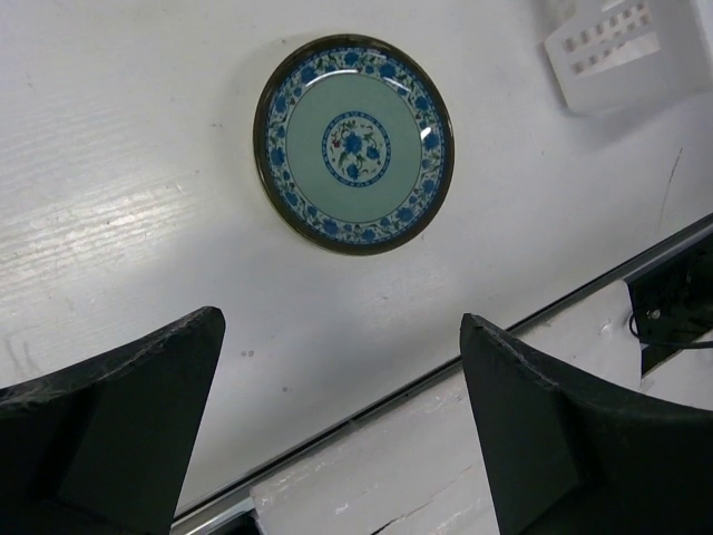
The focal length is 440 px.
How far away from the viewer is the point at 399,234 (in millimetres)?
324

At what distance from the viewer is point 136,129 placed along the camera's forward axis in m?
0.274

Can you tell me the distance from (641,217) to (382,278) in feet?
0.978

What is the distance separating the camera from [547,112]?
1.285 feet

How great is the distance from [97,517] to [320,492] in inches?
11.18

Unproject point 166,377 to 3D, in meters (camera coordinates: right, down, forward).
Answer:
(-0.047, 0.026, 0.108)

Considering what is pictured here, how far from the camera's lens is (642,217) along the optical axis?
1.471 ft

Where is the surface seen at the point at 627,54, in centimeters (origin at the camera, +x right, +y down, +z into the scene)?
(19.3, -15.4, 30.7)

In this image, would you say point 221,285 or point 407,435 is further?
point 407,435

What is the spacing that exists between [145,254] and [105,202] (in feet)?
0.130

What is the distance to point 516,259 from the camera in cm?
39.3

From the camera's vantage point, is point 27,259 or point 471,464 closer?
point 27,259

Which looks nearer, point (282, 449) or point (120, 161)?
point (120, 161)

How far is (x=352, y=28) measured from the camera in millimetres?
320

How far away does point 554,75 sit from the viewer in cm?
39.1

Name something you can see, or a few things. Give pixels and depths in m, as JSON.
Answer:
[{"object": "blue floral plate", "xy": [353, 144], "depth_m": 0.314}]

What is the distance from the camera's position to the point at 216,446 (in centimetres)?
30.9

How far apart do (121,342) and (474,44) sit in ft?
1.150
